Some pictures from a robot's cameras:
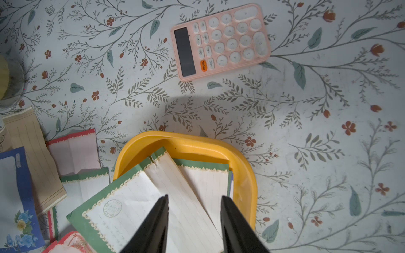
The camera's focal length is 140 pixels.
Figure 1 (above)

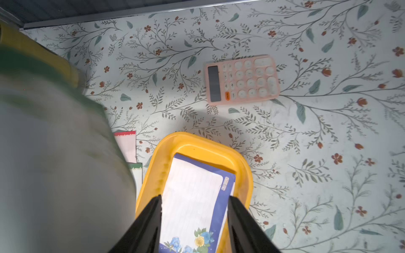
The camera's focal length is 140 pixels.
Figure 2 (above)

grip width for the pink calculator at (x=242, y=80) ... 0.086 m
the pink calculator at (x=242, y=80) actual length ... 0.142 m
